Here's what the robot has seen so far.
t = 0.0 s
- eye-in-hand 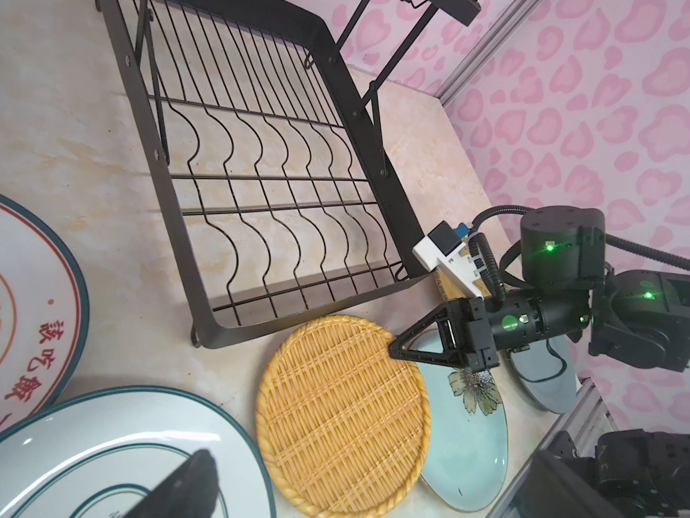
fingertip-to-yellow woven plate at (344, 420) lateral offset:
0.8 inches to the left
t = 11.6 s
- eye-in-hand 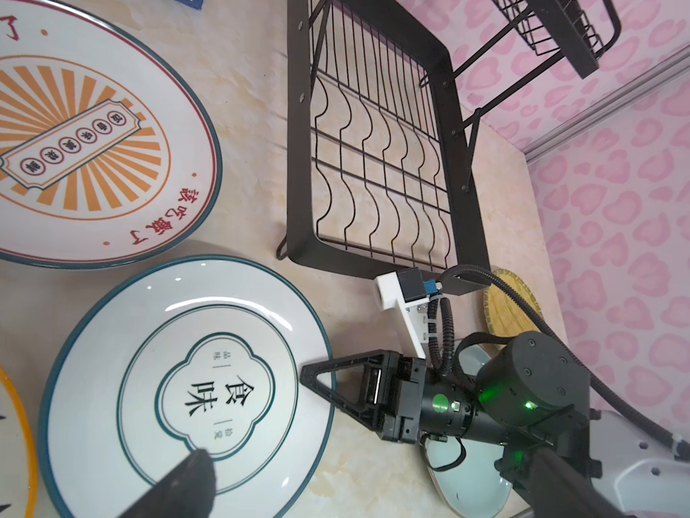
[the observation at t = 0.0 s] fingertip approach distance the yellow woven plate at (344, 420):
6.7 inches
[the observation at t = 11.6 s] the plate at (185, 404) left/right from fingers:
5.4 inches to the left
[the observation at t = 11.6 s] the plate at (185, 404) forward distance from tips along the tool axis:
4.9 inches
